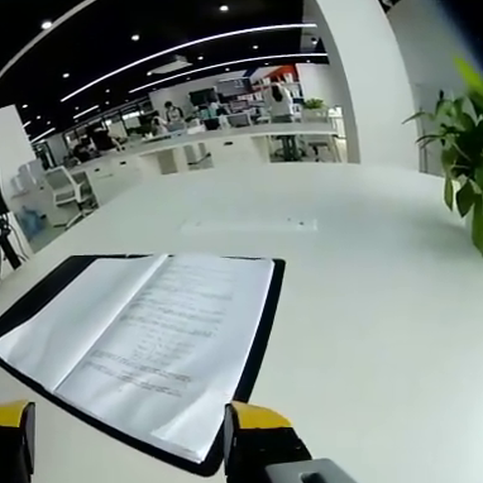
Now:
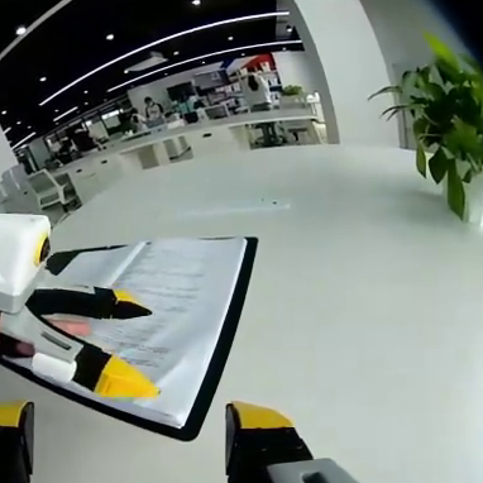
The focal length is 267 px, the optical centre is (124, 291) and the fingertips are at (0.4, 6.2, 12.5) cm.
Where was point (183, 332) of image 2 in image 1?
[208, 359]
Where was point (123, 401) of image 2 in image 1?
[139, 430]
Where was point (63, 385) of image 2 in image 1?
[74, 403]
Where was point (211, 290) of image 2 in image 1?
[238, 314]
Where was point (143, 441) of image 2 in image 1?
[158, 473]
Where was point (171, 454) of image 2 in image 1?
out of view
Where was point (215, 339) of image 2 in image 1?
[240, 369]
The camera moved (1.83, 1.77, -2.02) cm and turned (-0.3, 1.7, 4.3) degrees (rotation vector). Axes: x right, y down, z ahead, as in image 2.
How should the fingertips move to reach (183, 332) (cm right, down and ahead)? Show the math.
Same point in image 1: (208, 359)
Lens distortion: too large to triangulate
Depth by eye ≈ 27.8 cm
Right of the camera ≈ 6.3 cm
Down from the camera ≈ 4.4 cm
Offset = (right, down, depth) - fingertips = (6.3, 4.4, 27.8) - (0.4, 6.2, 12.5) = (5.9, -1.8, 15.3) cm
Between the fingers? no
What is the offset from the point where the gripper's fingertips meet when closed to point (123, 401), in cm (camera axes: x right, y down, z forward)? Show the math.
Same point in image 1: (139, 430)
Lens distortion: too large to triangulate
Depth by eye ≈ 23.7 cm
Right of the camera ≈ -0.1 cm
Down from the camera ≈ 10.4 cm
Offset = (right, down, depth) - fingertips = (-0.1, 10.4, 23.7) - (0.4, 6.2, 12.5) = (-0.5, 4.2, 11.2) cm
Between the fingers? no
